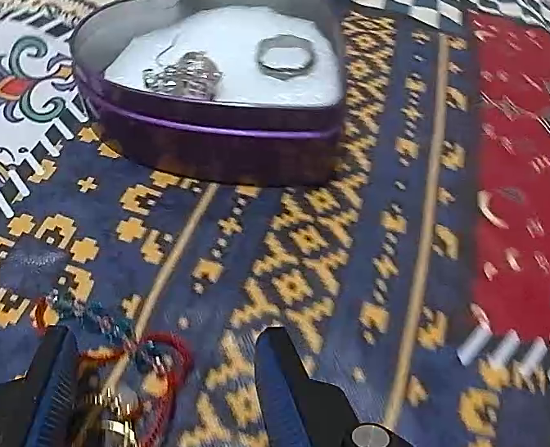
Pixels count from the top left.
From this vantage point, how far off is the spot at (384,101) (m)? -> 0.194 m
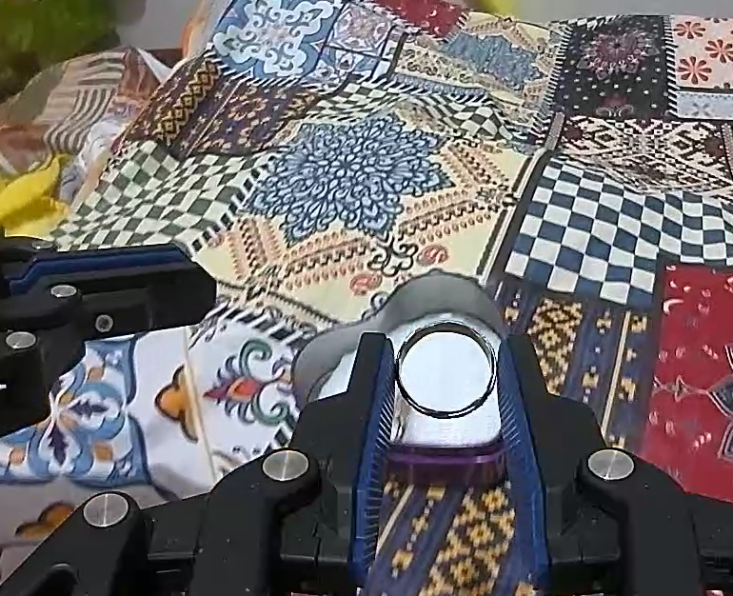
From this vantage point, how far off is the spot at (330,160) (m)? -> 0.385 m
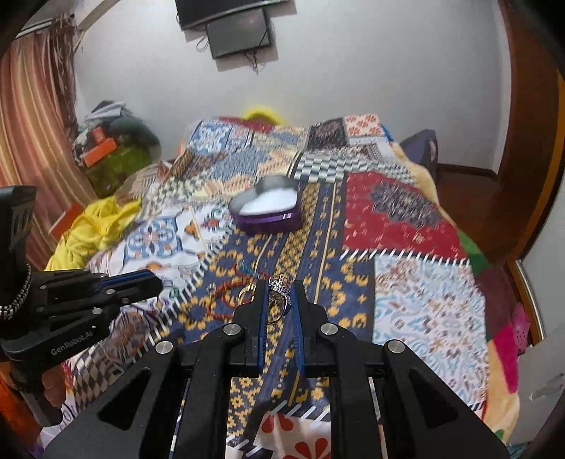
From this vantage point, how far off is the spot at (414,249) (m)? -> 0.198 m
